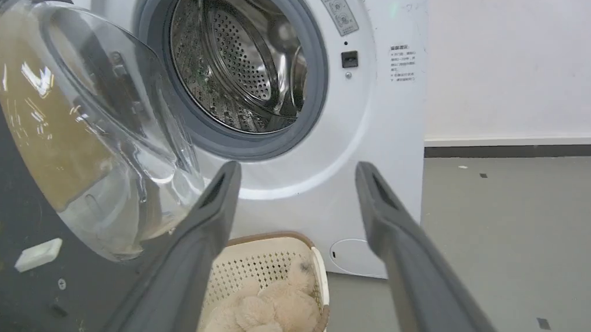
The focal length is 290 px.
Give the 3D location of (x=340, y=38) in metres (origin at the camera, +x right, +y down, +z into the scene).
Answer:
(0.063, -0.176, 0.384)

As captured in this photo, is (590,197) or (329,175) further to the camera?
(590,197)

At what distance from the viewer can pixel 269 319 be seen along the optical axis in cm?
46.6

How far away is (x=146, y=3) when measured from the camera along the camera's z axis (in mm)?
430

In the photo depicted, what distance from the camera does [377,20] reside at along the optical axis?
1.126 feet

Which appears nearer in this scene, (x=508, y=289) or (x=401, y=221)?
(x=401, y=221)

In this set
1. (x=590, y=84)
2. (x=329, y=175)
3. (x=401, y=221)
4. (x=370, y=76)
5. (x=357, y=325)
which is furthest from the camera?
(x=590, y=84)

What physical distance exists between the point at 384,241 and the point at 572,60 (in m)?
1.003

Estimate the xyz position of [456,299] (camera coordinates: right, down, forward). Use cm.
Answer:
(3.5, 2.9, 6.2)

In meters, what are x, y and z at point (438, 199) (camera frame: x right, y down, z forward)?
(0.408, 0.095, 0.819)

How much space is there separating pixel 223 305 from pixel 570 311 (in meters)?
0.636

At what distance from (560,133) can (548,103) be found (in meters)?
0.107

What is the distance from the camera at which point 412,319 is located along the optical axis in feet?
0.209

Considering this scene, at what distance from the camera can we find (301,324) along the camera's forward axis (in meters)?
0.478

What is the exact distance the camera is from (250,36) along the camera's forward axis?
0.802m

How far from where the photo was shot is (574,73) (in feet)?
2.409

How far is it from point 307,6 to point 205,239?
38.0 cm

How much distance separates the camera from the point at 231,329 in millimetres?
456

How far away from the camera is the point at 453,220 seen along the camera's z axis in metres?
0.743

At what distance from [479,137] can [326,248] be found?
25.60 inches

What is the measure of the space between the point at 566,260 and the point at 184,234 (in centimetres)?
81.5

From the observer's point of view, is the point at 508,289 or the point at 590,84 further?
the point at 590,84

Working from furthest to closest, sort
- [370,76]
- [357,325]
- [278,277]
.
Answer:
1. [278,277]
2. [357,325]
3. [370,76]
